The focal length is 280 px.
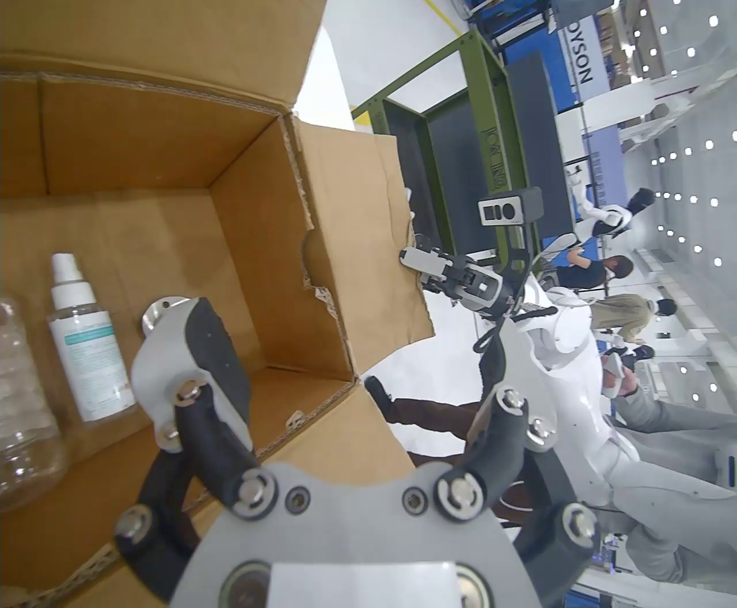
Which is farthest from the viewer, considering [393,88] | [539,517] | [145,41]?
[393,88]

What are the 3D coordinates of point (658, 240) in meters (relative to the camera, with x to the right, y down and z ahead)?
(4.770, -1.065, 4.022)

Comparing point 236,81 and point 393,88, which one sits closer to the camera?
point 236,81

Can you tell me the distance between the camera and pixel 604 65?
11.996ft

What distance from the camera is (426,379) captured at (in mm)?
1866

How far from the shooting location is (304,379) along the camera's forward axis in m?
0.28

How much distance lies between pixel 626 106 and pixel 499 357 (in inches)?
241.35

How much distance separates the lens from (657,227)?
399.4cm

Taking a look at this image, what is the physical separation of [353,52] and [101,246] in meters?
1.98

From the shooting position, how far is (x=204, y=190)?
30.6 centimetres

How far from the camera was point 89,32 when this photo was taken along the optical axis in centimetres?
11.1

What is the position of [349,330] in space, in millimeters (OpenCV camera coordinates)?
(-9, 20, 245)

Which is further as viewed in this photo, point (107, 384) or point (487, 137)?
point (487, 137)

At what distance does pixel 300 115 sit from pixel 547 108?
106.7 cm

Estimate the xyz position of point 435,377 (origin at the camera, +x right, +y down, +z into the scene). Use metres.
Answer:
(0.546, 0.500, 1.955)

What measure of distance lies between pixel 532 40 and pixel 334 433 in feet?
19.73

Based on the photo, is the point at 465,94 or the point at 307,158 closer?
the point at 307,158

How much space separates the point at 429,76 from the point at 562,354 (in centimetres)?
287.9

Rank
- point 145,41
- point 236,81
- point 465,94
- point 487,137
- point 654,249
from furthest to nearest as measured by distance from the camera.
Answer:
point 654,249, point 465,94, point 487,137, point 236,81, point 145,41

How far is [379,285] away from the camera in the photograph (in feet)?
0.91

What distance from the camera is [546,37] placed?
3647 mm

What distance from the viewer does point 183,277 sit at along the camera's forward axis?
0.29 meters

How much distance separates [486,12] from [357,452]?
5.60 metres
